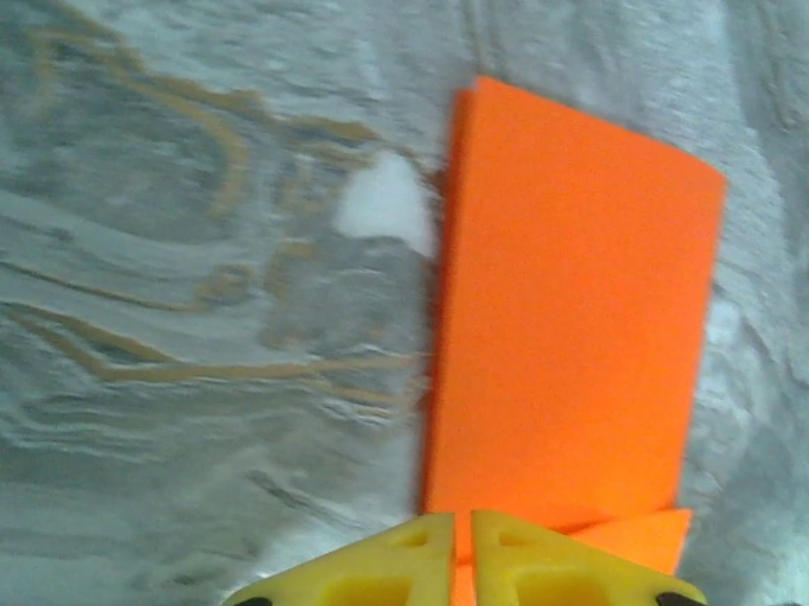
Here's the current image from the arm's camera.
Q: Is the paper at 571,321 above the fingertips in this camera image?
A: Yes.
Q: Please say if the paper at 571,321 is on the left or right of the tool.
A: Right, as far as I can tell.
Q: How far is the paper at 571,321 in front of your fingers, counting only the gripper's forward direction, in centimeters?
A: 5.4 cm forward.
